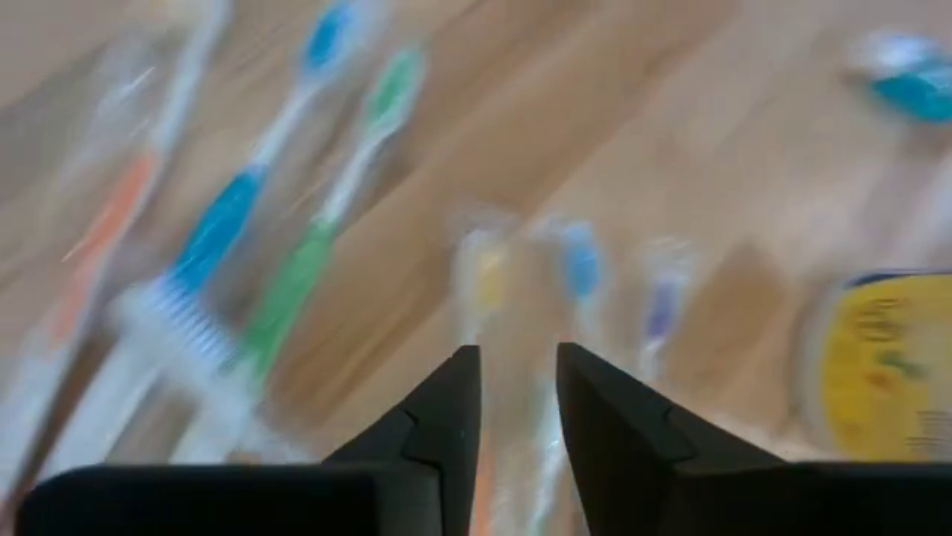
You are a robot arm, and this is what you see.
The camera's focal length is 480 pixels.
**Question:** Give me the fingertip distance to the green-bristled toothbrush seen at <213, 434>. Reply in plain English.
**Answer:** approx 10.7 centimeters

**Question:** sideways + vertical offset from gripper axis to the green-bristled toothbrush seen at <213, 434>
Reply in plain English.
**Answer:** It's 9.4 centimeters left and 4.3 centimeters down in the gripper's frame.

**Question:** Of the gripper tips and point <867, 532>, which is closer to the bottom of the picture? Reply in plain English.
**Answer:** Point <867, 532> is nearer the bottom of the picture than the gripper tips.

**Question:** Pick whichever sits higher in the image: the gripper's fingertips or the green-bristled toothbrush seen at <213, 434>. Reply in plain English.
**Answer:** In the image, the gripper's fingertips appear higher than the green-bristled toothbrush seen at <213, 434>.

